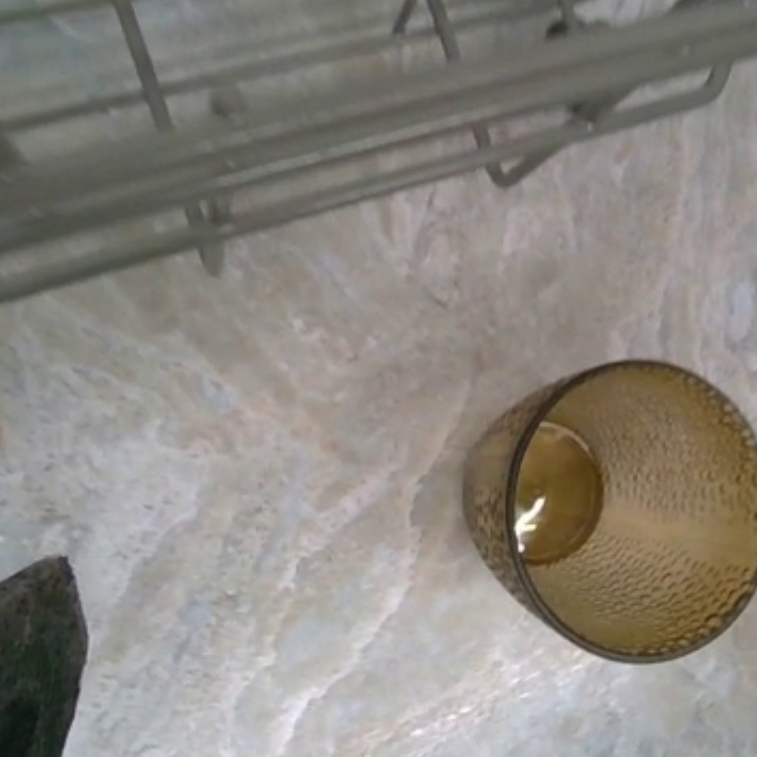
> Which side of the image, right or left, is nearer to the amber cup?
right
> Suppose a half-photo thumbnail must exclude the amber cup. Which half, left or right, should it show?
left
